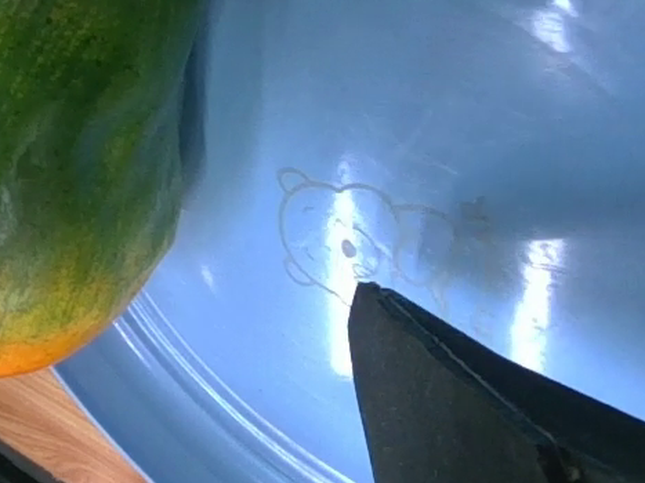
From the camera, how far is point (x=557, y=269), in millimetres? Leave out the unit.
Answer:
149
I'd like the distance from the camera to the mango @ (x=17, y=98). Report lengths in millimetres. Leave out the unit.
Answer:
120
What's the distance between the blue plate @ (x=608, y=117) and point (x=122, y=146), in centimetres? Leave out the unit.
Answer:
6.9
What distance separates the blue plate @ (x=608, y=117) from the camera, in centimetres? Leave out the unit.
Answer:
12.8
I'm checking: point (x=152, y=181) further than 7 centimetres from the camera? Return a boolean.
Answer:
true
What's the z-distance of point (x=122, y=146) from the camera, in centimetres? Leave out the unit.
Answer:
13.6
